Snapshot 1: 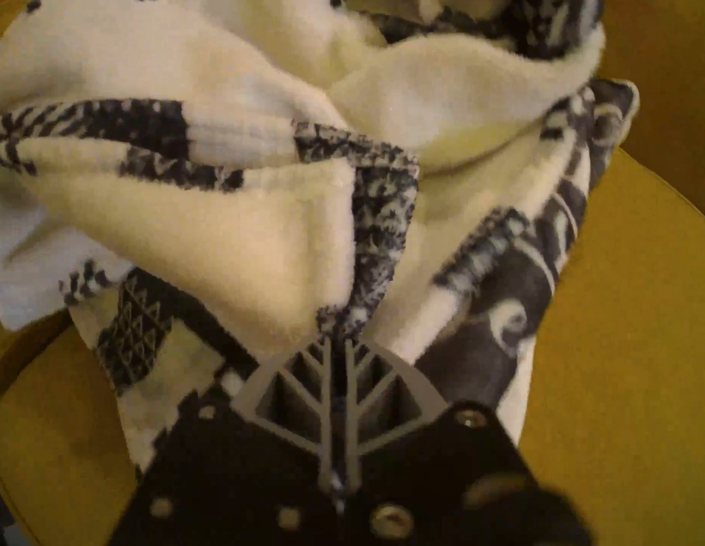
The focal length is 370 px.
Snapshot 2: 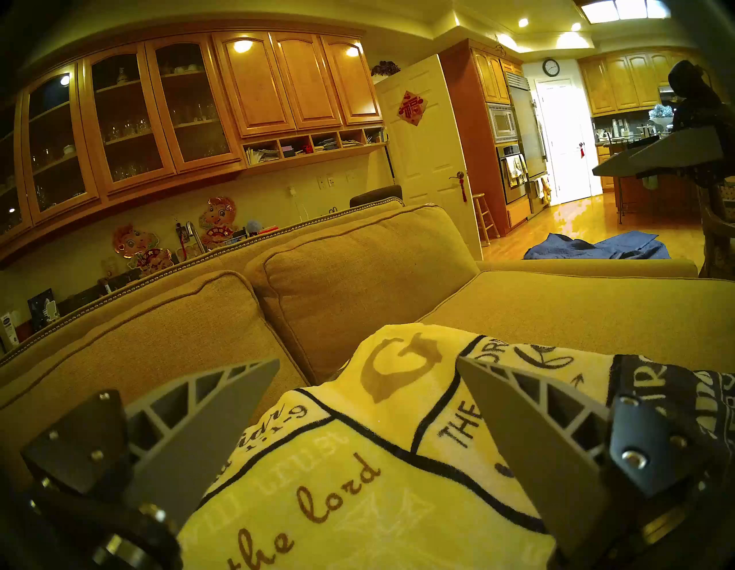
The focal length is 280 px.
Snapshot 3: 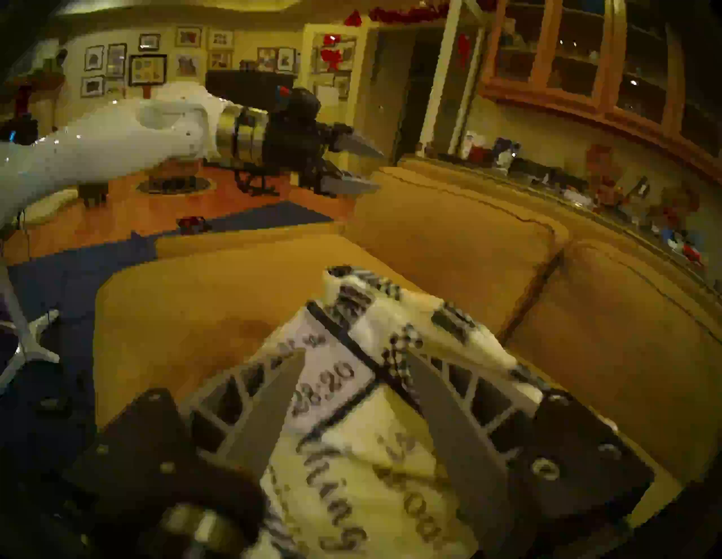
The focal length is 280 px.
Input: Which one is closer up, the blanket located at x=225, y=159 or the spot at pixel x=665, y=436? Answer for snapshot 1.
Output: Of the blanket located at x=225, y=159 and the spot at pixel x=665, y=436, the one in front from the camera's view is the blanket located at x=225, y=159.
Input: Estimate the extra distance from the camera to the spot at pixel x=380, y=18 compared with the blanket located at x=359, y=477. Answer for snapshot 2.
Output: The camera's distance to the spot at pixel x=380, y=18 is greater than its distance to the blanket located at x=359, y=477 by 1907 millimeters.
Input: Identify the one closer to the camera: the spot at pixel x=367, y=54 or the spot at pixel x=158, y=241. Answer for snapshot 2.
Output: Between the spot at pixel x=158, y=241 and the spot at pixel x=367, y=54, the nearer to the camera turns out to be the spot at pixel x=158, y=241.
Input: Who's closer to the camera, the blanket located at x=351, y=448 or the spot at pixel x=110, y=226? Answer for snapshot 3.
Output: Comparing the blanket located at x=351, y=448 and the spot at pixel x=110, y=226, the smaller distance from the camera belongs to the blanket located at x=351, y=448.
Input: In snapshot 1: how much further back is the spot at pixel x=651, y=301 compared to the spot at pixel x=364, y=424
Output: Depth-wise, the spot at pixel x=651, y=301 exceeds the spot at pixel x=364, y=424 by 216 millimeters.
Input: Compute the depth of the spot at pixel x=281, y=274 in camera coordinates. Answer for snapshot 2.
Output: The spot at pixel x=281, y=274 is at a depth of 558 millimeters.
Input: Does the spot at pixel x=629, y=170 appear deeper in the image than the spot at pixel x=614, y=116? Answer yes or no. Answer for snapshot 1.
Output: yes
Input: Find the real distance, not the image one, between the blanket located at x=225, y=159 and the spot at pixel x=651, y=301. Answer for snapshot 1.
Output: Measured point to point, the blanket located at x=225, y=159 and the spot at pixel x=651, y=301 are 358 millimeters apart.
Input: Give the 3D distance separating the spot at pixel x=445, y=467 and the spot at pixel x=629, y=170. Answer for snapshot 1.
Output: distance from the spot at pixel x=445, y=467 to the spot at pixel x=629, y=170 is roughly 503 millimeters
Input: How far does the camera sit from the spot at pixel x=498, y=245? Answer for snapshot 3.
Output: The spot at pixel x=498, y=245 lies at roughly 620 millimeters from the camera.
